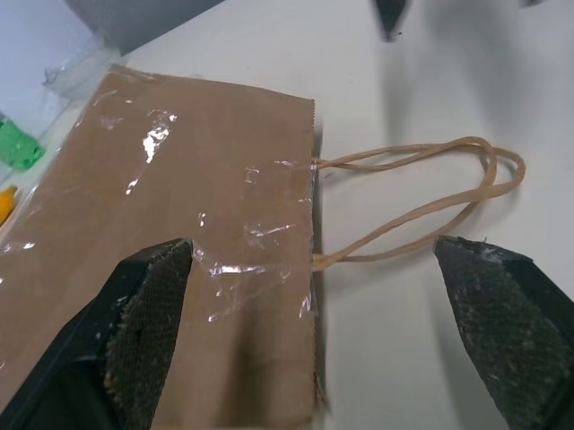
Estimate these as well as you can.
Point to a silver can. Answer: No silver can in view.
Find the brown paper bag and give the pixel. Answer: (180, 206)
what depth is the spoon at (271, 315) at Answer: Not found.
